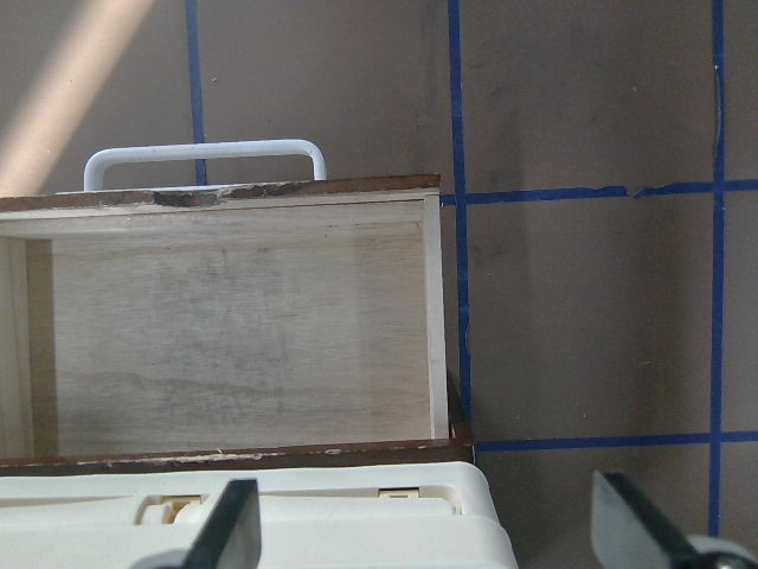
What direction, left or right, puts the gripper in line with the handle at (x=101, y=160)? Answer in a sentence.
Compared with the jaws, the handle at (x=101, y=160) is off to the left.
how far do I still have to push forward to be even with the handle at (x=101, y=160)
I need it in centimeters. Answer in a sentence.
Only counting the approach direction, the handle at (x=101, y=160) is forward of the fingertip plane by 22.5 centimeters.
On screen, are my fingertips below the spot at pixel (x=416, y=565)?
No.
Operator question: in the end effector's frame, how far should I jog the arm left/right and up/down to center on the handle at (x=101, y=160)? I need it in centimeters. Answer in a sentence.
To center the handle at (x=101, y=160) on the tool axis, the gripper moves 20.5 centimeters to the left and 12.1 centimeters up.
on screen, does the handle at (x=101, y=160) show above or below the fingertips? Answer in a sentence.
The handle at (x=101, y=160) appears above the fingertips in the photo.
